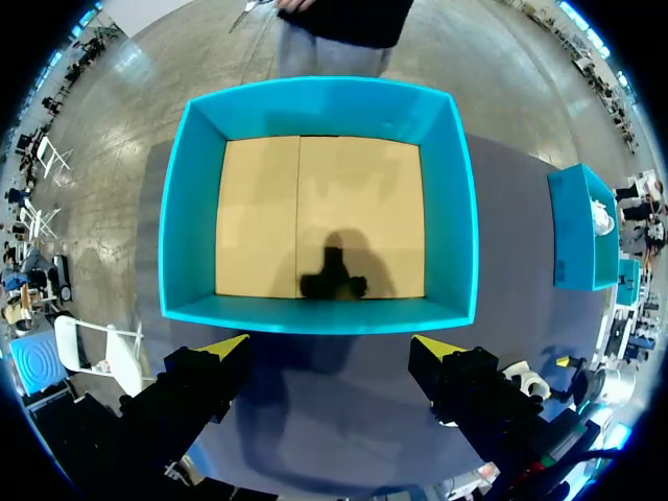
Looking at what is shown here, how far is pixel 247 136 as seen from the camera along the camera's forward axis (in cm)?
33.4

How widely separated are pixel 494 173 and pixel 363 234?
32.4cm

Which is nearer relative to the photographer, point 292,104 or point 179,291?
point 179,291

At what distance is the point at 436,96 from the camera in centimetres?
21.1

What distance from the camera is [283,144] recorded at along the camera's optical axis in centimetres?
34.2

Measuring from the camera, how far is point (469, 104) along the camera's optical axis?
35.1 centimetres

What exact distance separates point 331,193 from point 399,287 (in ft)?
0.611

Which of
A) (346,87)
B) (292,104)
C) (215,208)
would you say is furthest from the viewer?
(215,208)

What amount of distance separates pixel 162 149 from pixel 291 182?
346 mm

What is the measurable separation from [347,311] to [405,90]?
297 millimetres

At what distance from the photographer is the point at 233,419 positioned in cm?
34.5

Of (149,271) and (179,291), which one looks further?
(149,271)

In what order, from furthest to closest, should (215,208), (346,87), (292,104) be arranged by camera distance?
(215,208) > (292,104) > (346,87)

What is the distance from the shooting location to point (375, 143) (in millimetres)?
343

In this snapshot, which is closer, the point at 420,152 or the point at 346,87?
the point at 346,87

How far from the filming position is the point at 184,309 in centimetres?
22.7

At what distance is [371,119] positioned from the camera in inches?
11.34

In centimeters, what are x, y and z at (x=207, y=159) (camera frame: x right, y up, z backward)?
(-20.1, 15.6, -29.0)

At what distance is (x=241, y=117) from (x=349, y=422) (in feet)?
1.893

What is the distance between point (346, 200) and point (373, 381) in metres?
0.316

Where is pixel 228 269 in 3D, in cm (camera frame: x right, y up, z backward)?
(-17.4, -2.3, -34.1)

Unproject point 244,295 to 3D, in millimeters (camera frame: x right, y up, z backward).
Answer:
(-144, -66, -341)

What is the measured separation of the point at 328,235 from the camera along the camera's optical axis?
0.344 metres
